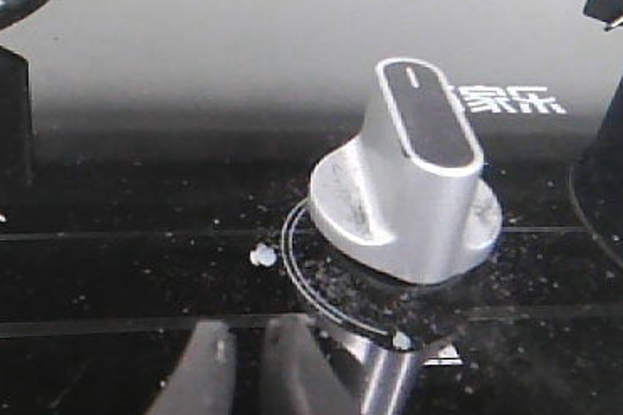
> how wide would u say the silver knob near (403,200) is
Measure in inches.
1.4
